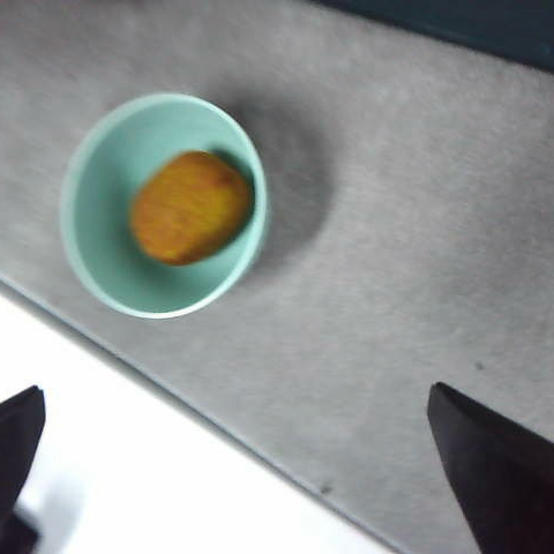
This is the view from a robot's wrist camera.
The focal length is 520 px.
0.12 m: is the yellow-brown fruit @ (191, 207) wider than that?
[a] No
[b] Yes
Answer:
a
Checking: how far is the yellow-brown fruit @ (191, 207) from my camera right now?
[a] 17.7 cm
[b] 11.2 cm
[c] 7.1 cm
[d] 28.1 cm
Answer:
d
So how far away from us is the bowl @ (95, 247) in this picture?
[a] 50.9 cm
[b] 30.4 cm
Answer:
b
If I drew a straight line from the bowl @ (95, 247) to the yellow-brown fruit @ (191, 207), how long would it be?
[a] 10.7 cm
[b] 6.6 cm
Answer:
b
